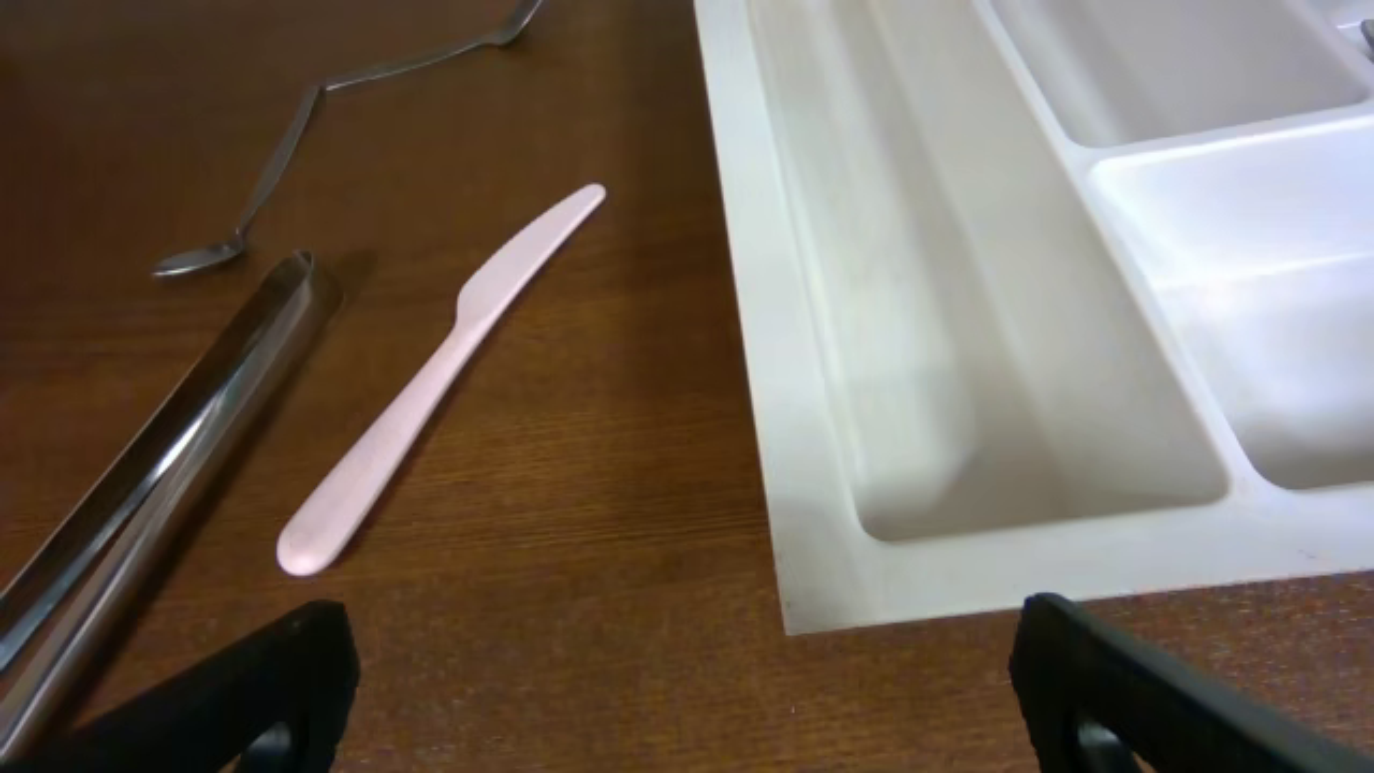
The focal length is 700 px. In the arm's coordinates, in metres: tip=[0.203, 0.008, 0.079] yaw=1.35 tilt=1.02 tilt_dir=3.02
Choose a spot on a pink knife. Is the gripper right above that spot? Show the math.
Pink knife: at (312, 540)
Where the gripper would land: (744, 721)
Offset right in the image ≈ -0.131 m
Offset up in the image ≈ 0.051 m
Image right, in the arm's axes = (cos(yaw), sin(yaw)) = (cos(1.35), sin(1.35)) = (0.219, 0.976)
Image up, in the arm's axes = (-sin(yaw), cos(yaw)) = (-0.976, 0.219)
Move = offset right × image right + offset up × image up = -0.131 × (0.219, 0.976) + 0.051 × (-0.976, 0.219) = (-0.078, -0.117) m
New position = tip + move = (0.203, 0.008) + (-0.078, -0.117) = (0.125, -0.109) m
Distance to move = √((-0.078)² + (-0.117)²) = 0.141 m
Lined up (within 0.02 m)? 0.141 ≥ 0.02, so no
